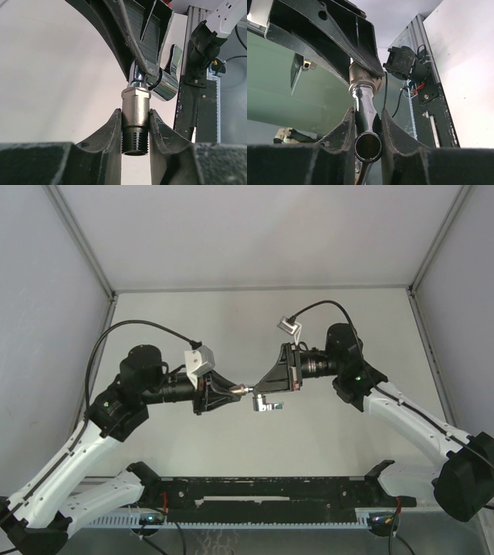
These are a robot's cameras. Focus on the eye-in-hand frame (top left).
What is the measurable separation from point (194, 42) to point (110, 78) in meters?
0.273

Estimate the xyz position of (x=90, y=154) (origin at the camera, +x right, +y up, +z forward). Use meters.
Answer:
(-0.008, -0.016, 0.044)

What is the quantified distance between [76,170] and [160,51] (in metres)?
0.144

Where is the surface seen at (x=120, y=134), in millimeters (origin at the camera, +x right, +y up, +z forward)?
(-2, -28, 109)

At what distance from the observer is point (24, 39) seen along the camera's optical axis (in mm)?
594

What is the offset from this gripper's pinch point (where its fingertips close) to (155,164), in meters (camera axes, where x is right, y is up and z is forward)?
(0.005, -0.020, -0.063)

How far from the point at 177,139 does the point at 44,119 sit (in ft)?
1.476

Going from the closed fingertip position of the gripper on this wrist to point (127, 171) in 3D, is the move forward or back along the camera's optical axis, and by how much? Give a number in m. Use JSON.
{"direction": "forward", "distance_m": 0.249}

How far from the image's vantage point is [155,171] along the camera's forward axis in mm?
84

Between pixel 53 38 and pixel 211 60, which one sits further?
pixel 53 38

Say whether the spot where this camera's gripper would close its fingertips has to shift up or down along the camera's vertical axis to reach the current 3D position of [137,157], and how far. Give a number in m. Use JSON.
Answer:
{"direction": "down", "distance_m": 0.144}

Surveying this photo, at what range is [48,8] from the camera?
0.674 meters

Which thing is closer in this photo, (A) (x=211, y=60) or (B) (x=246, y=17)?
(A) (x=211, y=60)

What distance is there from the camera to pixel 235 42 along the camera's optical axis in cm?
60.8

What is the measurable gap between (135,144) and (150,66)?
7.3 cm

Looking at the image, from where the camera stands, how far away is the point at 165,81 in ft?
0.549

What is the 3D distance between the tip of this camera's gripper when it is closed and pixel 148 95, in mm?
22

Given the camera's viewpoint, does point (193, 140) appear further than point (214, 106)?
No

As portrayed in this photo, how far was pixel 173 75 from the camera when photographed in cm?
17.6

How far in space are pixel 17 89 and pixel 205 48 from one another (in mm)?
547

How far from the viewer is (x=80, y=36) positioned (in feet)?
1.987

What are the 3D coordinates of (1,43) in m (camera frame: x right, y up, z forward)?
(-0.401, 0.161, 0.583)

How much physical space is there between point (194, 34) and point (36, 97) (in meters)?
0.485

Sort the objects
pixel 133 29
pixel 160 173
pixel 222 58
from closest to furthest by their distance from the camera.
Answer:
pixel 160 173
pixel 133 29
pixel 222 58

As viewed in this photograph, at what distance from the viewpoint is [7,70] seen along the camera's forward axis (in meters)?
0.532

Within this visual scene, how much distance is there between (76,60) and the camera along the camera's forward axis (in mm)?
554

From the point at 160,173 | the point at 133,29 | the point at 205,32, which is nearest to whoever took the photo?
the point at 160,173
